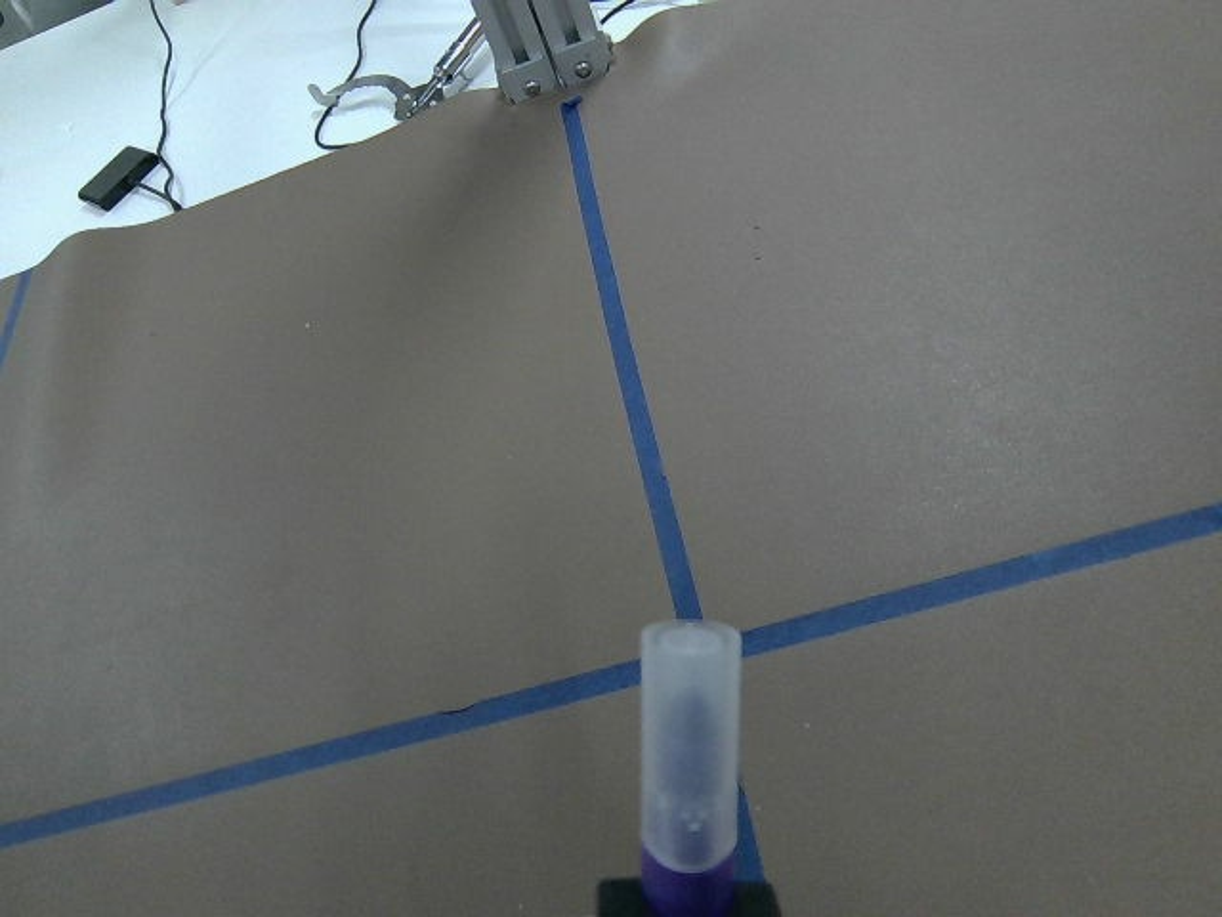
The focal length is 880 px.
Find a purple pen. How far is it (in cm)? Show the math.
Location: (690, 658)
Edges: (642, 768), (737, 768)
Size in the image = 737 - 642 = 95 px
Physical size ≈ 1.5 cm
Distance from the camera = focal length * physical size / size in the image = 880 * 1.5 / 95 = 13.9 cm
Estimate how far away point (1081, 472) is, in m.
0.322
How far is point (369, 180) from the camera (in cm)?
55.6
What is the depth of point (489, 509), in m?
0.389
